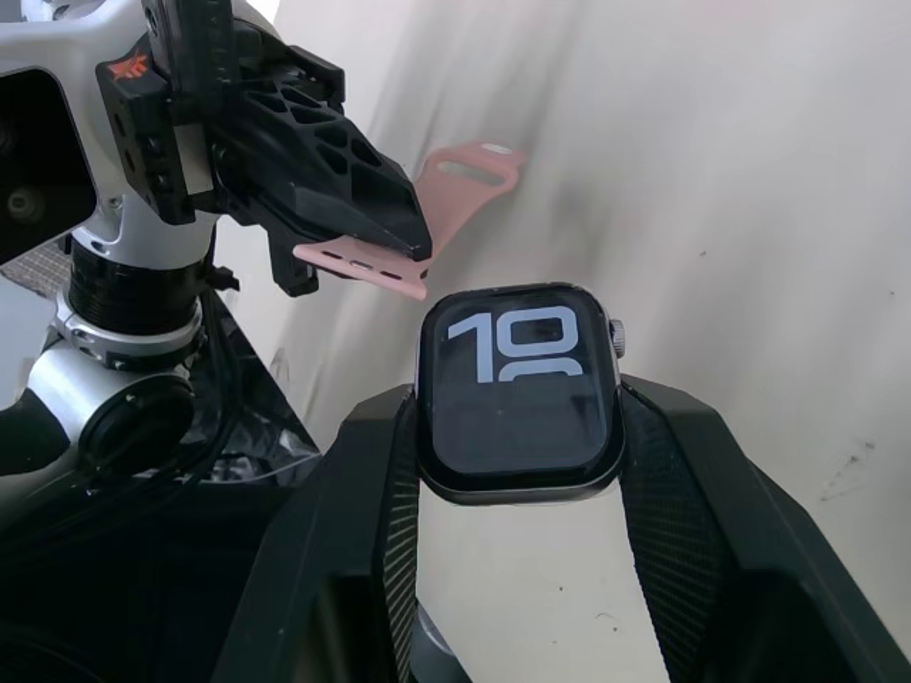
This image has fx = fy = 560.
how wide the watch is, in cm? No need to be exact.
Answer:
3 cm
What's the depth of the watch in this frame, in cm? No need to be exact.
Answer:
It's roughly 9 cm from the lens.
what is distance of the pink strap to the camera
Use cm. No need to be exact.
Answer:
The depth is 14 cm.
